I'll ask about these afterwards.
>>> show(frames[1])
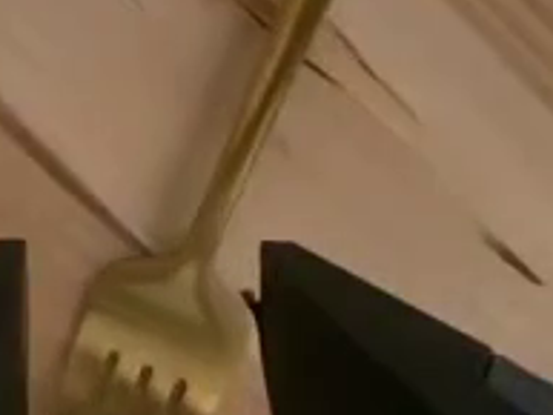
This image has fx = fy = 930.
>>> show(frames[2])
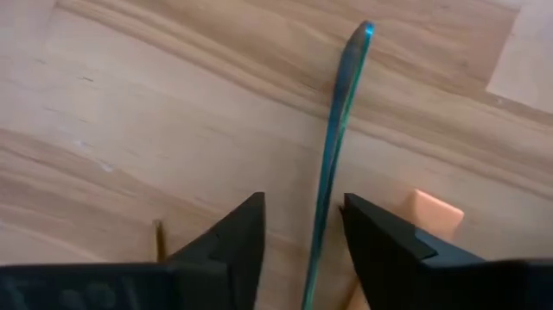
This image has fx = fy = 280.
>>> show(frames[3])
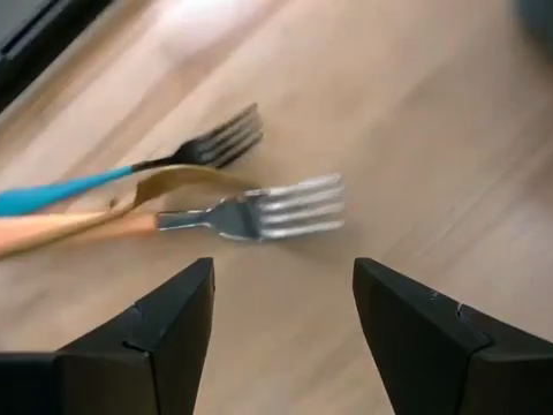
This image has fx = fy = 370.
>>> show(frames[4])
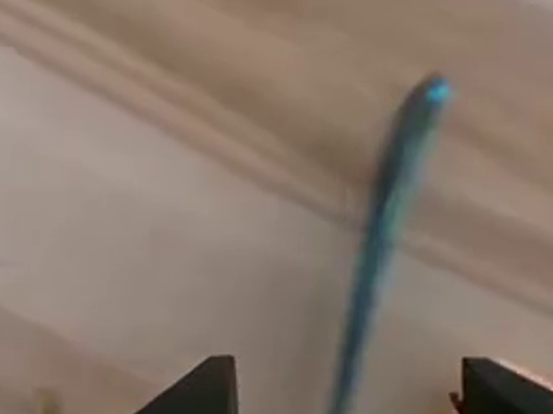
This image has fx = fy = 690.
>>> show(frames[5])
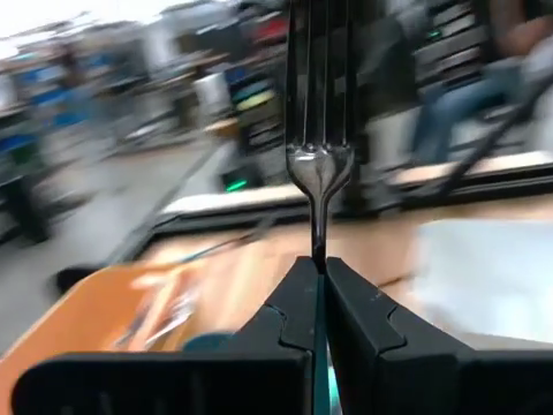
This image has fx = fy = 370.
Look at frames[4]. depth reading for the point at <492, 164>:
6.0 in
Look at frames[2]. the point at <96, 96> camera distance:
4.4 in
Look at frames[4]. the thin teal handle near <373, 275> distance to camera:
5.9 in
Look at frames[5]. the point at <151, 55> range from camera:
178.4 in
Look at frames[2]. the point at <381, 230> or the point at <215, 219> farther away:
The point at <215, 219>
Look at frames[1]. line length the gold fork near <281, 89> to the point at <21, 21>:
1.6 in
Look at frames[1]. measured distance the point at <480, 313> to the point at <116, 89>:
2.4 in
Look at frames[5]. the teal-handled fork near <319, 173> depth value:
4.2 in
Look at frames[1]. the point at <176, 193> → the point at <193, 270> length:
0.5 in
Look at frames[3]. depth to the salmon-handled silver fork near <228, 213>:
7.4 in
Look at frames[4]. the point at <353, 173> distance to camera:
6.0 in
